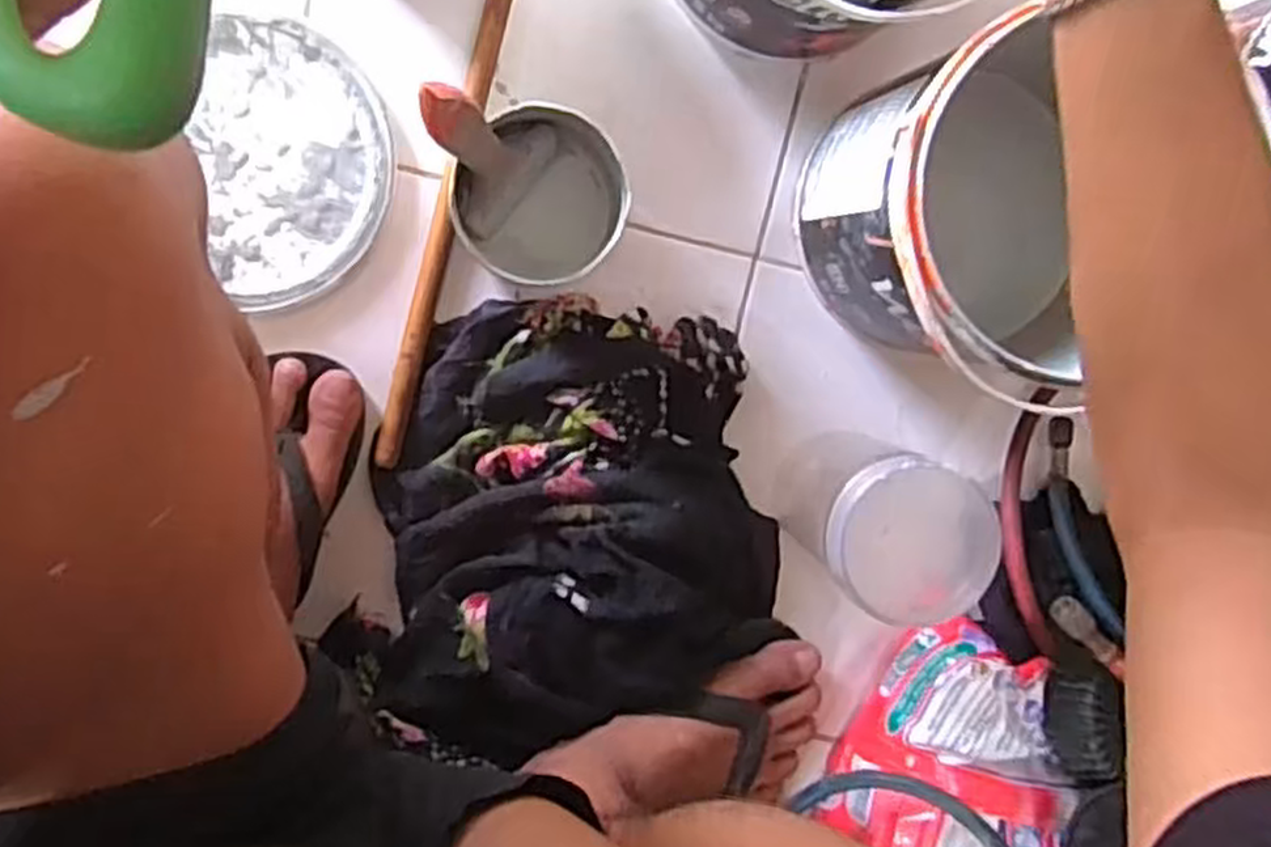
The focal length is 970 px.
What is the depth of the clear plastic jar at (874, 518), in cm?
58.4
